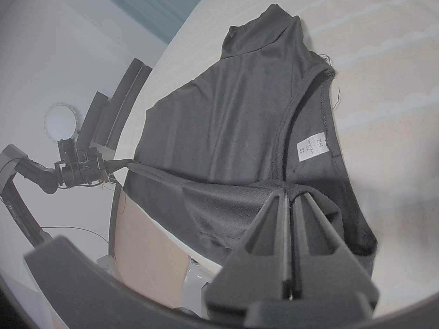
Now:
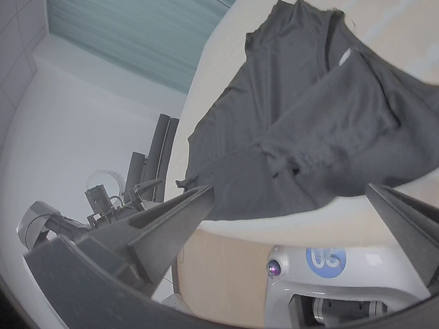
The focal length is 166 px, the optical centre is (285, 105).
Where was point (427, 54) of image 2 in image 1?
[390, 194]
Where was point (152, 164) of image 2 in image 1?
[113, 109]
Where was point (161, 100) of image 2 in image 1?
[140, 44]
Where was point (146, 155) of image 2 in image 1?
[109, 97]
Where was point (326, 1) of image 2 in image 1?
[324, 37]
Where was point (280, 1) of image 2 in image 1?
[277, 6]
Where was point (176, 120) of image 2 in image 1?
[148, 69]
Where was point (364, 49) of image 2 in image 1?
[332, 142]
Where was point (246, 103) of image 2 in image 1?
[202, 116]
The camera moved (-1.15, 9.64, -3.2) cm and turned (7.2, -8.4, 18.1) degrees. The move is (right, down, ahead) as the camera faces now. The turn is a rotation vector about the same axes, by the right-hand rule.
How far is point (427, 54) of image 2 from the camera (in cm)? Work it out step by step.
Match in image 1: (390, 194)
Lens distortion: too large to triangulate
Depth ≈ 11.8 cm
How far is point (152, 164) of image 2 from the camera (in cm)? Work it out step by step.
Match in image 1: (113, 109)
Lens distortion: too large to triangulate
Depth ≈ 170.8 cm
